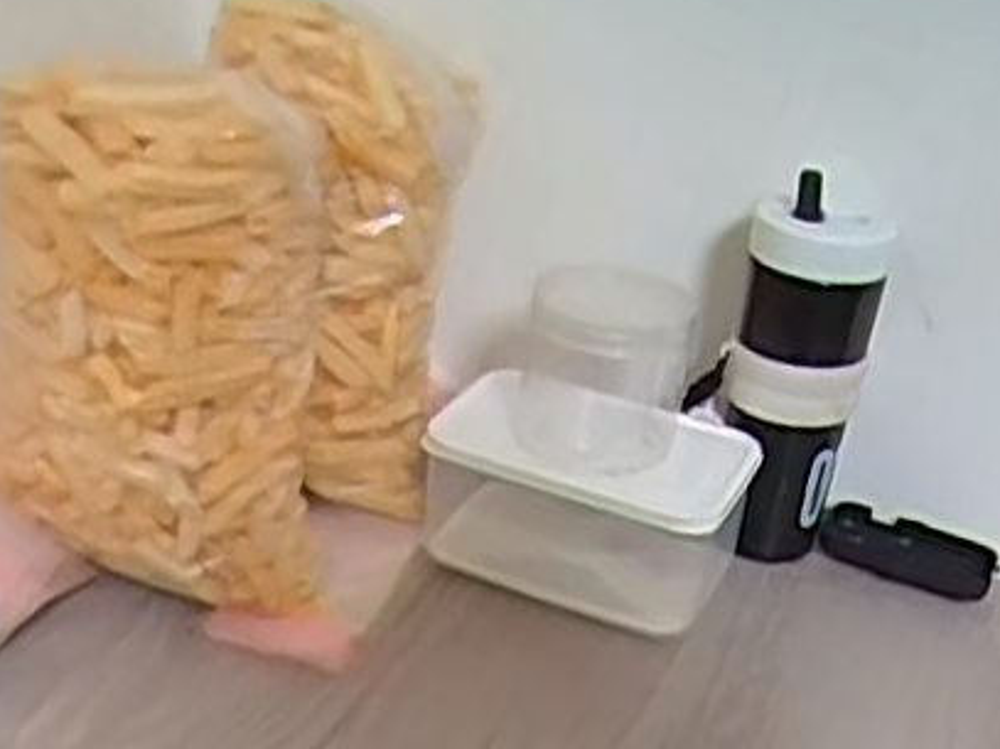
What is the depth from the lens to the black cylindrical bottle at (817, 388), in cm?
89.2
